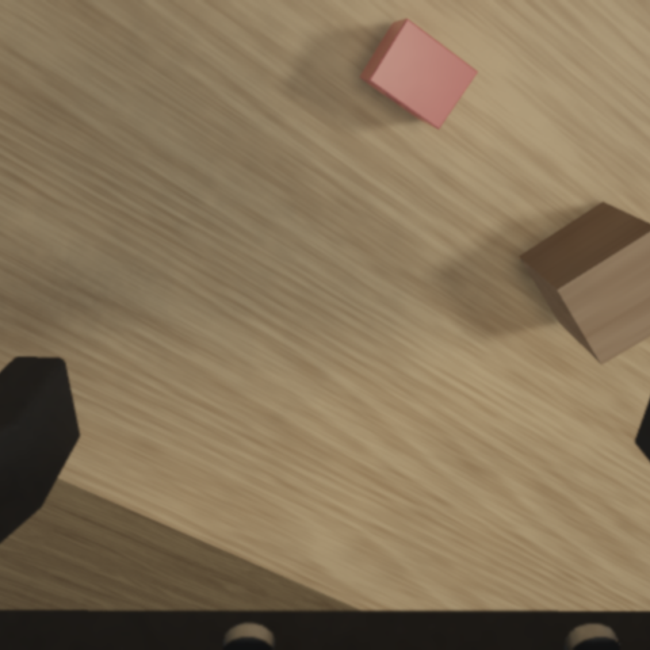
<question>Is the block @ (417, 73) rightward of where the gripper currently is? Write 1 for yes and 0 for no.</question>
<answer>1</answer>
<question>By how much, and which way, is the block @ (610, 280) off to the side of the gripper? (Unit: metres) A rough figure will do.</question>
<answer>right: 0.10 metres</answer>
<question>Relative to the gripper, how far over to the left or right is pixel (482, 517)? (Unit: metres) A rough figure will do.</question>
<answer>right: 0.08 metres</answer>
